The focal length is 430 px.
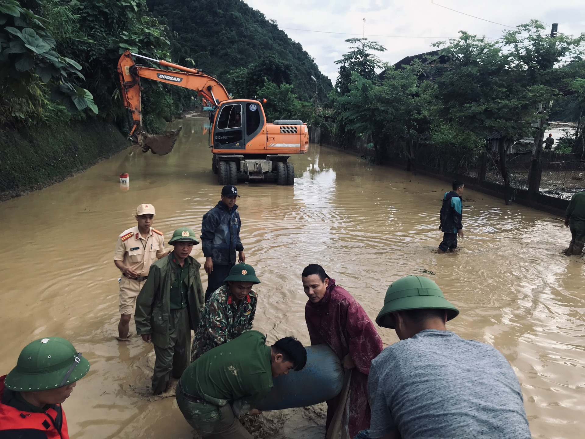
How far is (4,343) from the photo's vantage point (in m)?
4.58

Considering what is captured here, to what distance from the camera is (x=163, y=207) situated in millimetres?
11070

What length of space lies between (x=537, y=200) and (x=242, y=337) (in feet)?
42.0

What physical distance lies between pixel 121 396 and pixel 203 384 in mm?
1705

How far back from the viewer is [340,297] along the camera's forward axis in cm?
295

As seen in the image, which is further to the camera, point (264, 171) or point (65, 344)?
point (264, 171)

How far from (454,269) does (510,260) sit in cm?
131

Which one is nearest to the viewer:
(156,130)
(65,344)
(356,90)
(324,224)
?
(65,344)

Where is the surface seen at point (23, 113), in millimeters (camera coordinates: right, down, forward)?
(-7419, -2922, 11742)

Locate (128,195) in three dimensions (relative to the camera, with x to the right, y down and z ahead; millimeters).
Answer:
(-4738, -701, 12312)

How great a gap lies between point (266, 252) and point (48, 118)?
1021cm

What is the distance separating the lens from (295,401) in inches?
116

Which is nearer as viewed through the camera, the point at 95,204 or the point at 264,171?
the point at 95,204

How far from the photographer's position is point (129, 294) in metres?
4.60

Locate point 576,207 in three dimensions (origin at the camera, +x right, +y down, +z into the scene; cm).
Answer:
(534, -23, 801)

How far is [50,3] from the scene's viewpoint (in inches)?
517

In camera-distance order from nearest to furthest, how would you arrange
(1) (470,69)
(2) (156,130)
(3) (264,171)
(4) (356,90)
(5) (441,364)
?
(5) (441,364) → (1) (470,69) → (3) (264,171) → (4) (356,90) → (2) (156,130)

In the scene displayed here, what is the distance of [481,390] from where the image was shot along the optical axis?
1536 mm

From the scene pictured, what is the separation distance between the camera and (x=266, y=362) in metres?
2.63

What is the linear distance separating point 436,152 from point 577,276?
12390mm

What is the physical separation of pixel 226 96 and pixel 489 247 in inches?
429

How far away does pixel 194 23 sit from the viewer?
79.7 meters

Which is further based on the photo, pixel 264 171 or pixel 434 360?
pixel 264 171
